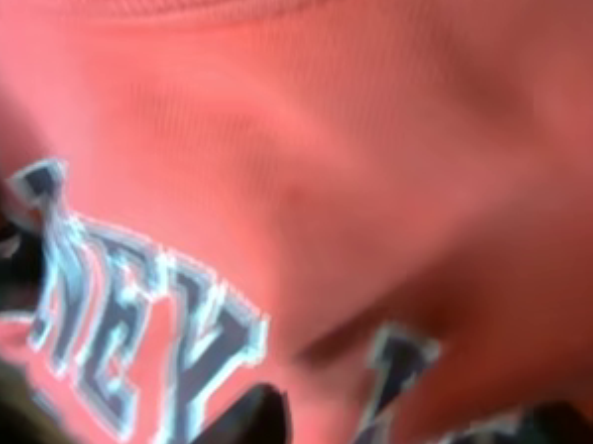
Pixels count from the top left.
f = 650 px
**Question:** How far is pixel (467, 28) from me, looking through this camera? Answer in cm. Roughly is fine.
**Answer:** The range from the camera to pixel (467, 28) is 9 cm.

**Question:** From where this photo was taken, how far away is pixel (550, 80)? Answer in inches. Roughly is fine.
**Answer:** The estimated depth of pixel (550, 80) from the camera is 3 in.

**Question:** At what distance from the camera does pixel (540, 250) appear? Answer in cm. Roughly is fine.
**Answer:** The z-distance from the camera to pixel (540, 250) is 9 cm.

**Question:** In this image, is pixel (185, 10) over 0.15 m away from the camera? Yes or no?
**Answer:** No

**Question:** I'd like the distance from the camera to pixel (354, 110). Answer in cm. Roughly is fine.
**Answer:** From where the picture was taken, pixel (354, 110) is about 10 cm away.

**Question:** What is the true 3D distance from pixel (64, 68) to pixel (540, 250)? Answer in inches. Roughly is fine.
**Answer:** Pixel (64, 68) and pixel (540, 250) sit about 4 in from each other.

